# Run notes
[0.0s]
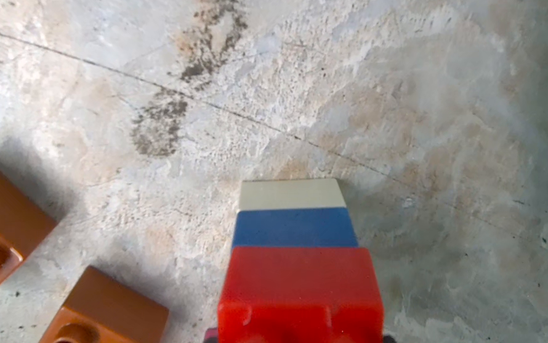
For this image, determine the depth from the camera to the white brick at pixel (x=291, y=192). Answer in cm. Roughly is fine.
13cm

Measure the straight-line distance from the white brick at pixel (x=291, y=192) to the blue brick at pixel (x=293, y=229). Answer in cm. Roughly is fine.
2cm

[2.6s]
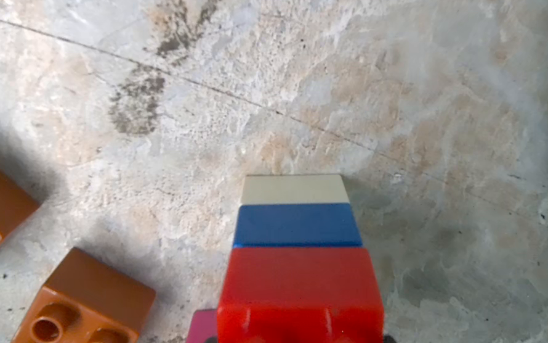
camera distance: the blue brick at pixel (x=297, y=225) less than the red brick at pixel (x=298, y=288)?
no

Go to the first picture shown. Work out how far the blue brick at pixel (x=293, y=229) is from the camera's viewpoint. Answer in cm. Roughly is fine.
11cm

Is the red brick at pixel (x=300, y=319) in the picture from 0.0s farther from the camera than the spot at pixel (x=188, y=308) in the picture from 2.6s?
no

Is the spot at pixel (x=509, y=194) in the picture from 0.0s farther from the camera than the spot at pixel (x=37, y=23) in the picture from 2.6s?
yes

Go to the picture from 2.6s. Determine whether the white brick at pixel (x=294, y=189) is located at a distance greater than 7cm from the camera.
yes

